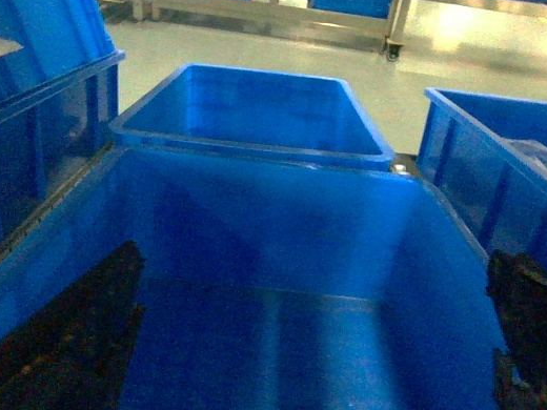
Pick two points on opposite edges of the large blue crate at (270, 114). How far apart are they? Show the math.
Real span ≈ 31.8 cm
Edges: (137, 102), (374, 125)
Span in pixels = sqrt((374 - 137)^2 + (125 - 102)^2) = 238 px
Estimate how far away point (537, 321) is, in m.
0.081
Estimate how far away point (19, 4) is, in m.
0.532
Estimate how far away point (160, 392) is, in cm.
35.9
